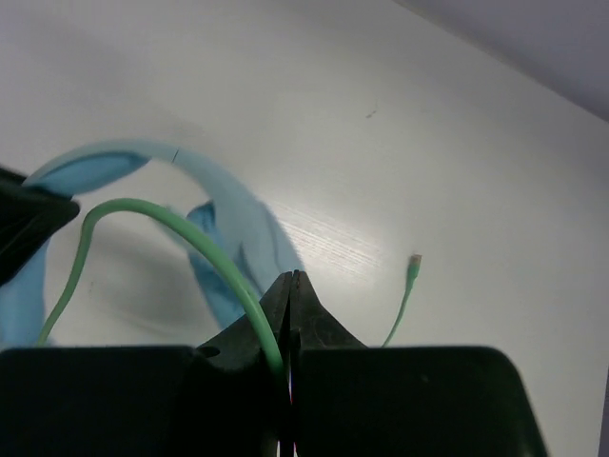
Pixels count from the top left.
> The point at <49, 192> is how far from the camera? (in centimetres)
About 22.9 centimetres.
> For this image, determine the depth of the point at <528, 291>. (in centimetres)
About 51.3 centimetres.
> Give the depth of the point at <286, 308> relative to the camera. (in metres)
About 0.105 metres.
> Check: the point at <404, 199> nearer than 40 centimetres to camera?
No.
